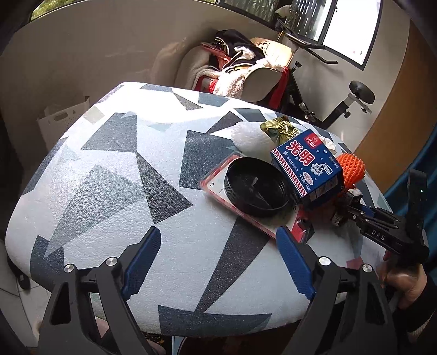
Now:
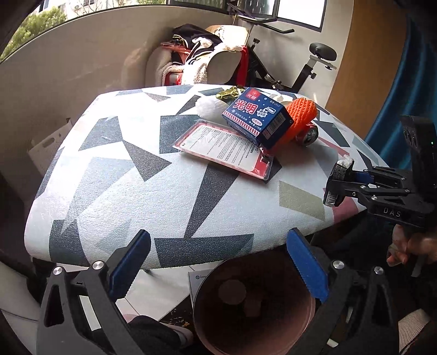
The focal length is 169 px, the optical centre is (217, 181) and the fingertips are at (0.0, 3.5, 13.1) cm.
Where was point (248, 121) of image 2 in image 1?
[299, 174]
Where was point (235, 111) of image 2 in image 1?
[287, 154]
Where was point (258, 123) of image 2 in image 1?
[309, 180]
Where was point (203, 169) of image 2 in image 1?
[229, 224]
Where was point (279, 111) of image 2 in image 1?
[336, 173]
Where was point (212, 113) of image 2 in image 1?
[253, 146]
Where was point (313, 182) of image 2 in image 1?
[339, 254]
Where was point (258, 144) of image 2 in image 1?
[298, 203]
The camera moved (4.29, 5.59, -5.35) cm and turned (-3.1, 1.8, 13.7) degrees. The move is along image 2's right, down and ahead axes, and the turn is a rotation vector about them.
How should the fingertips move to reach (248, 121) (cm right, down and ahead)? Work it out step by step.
Match in image 1: (299, 174)
Lens distortion: small
Without the rotation = (299, 174) rotated by (3.1, -1.8, -13.7) degrees = (288, 147)
Shift in x = 288 − 248 = 40 px
Pixels from centre = 288 − 217 = 71 px
Depth = (focal length × move right − pixels from centre × move ahead) ÷ shift = (169 × 4.29 − 71 × (-5.35)) ÷ 40 = (725.01 − (-379.85)) ÷ 40 = 1104.86 ÷ 40 = 27.6 cm
Right of the camera ≈ 5.4 cm
Down from the camera ≈ -10.4 cm
Offset = (right, down, depth) − fingertips = (5.4, -10.4, 27.6) − (0.0, 3.5, 13.1) = (5.4, -13.9, 14.5) cm
Between the fingers? no
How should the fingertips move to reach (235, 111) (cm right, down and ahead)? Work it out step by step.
Match in image 1: (287, 154)
Lens distortion: small
Without the rotation = (287, 154) rotated by (3.1, -1.8, -13.7) degrees = (272, 130)
Shift in x = 272 − 235 = 37 px
Pixels from centre = 272 − 217 = 55 px
Depth = (focal length × move right − pixels from centre × move ahead) ÷ shift = (169 × 4.29 − 55 × (-5.35)) ÷ 37 = (725.01 − (-294.25)) ÷ 37 = 1019.26 ÷ 37 = 27.5 cm
Right of the camera ≈ 3.2 cm
Down from the camera ≈ -12.3 cm
Offset = (right, down, depth) − fingertips = (3.2, -12.3, 27.5) − (0.0, 3.5, 13.1) = (3.2, -15.8, 14.4) cm
Between the fingers? no
